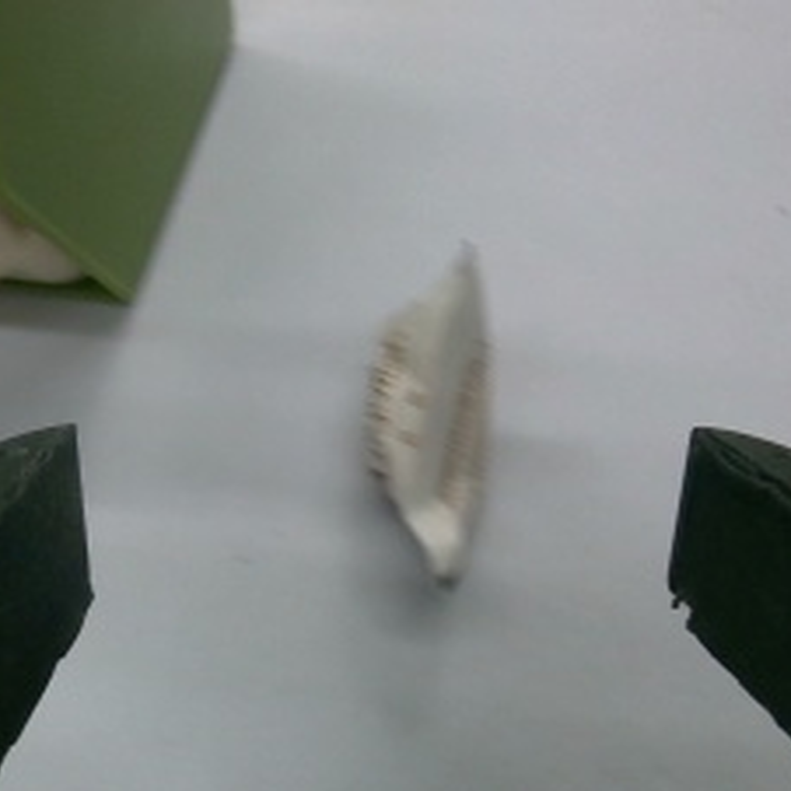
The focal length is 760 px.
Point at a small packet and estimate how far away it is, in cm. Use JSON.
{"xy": [432, 411], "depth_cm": 14.5}
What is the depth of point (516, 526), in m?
0.162
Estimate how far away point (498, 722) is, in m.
0.142
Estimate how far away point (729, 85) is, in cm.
23.7
